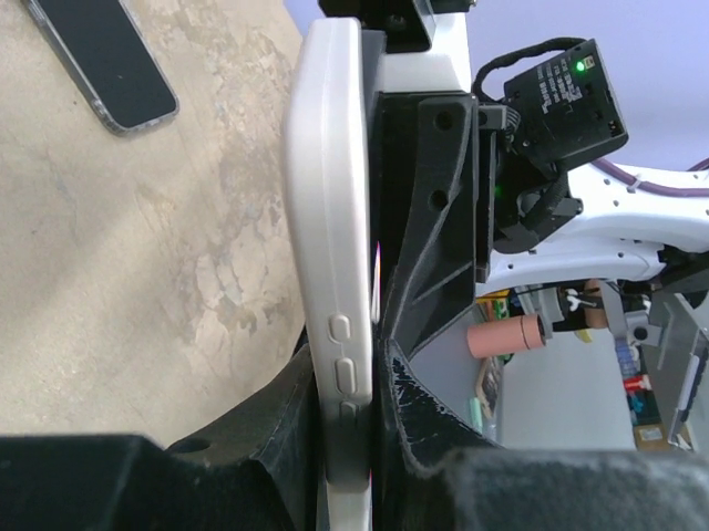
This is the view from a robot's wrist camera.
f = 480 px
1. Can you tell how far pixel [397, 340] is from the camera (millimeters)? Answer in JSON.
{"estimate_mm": 181}
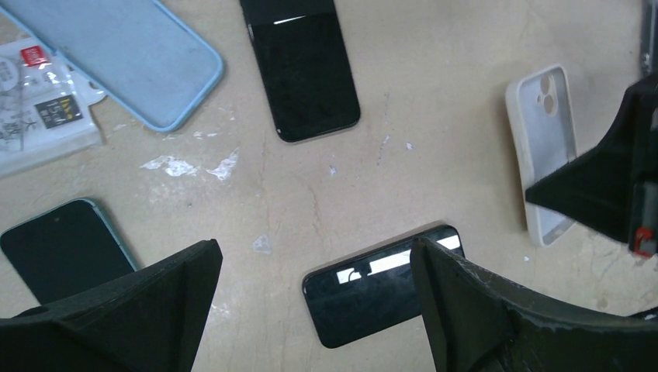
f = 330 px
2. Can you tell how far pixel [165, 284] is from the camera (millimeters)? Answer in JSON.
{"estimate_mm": 99}
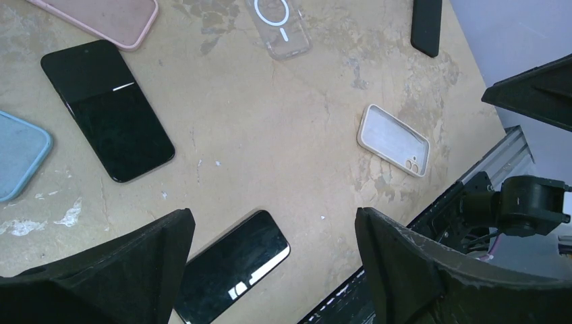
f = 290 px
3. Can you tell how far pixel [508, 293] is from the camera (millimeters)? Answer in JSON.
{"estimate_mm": 47}
